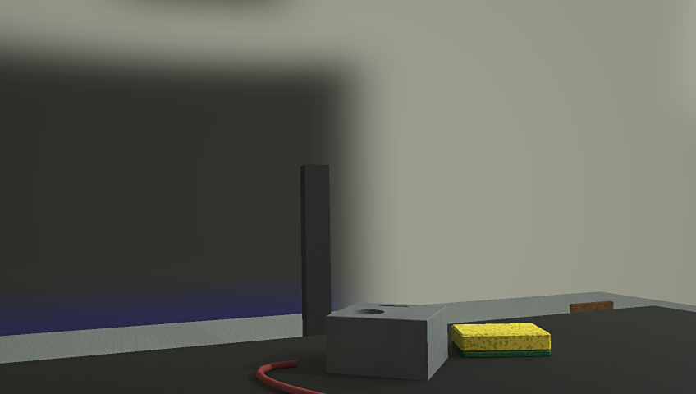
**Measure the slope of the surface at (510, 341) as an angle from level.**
90°

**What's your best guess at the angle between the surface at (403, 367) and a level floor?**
90°

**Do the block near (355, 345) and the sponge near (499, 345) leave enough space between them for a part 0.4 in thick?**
Yes

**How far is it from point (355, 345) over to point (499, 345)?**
6.5 in

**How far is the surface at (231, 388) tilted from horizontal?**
0°

